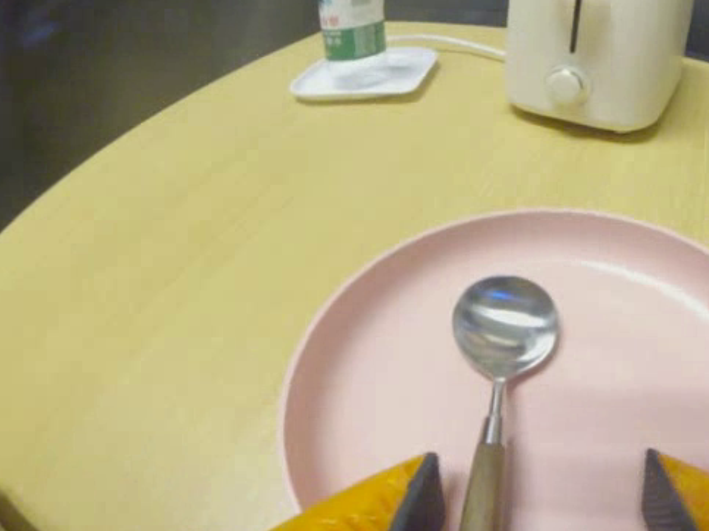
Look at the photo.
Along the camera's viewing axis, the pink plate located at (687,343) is 172mm out.
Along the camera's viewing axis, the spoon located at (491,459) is 143mm out.
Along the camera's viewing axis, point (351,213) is 314mm out.
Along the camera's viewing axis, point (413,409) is 187mm out.
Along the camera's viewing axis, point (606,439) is 157mm out.
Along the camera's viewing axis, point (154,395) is 239mm out.
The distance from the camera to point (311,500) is 153mm.
